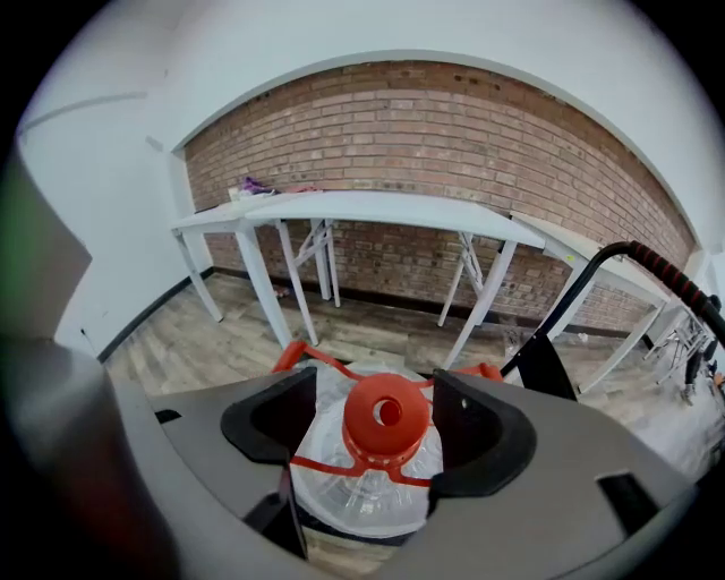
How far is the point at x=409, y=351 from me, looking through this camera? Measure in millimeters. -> 920
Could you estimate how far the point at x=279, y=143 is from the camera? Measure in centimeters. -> 76.7
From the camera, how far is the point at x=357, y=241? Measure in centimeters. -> 102.2
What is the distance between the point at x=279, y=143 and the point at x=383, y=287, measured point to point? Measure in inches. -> 45.1
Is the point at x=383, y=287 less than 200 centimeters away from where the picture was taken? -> Yep.
